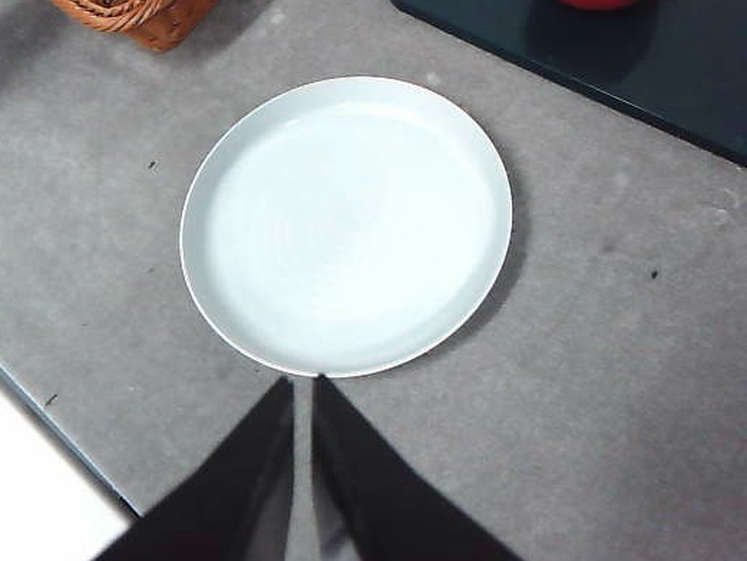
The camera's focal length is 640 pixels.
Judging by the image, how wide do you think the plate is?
roughly 185 millimetres
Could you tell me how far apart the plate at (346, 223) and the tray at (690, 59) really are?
roughly 212 millimetres
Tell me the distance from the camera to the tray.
roughly 362 millimetres
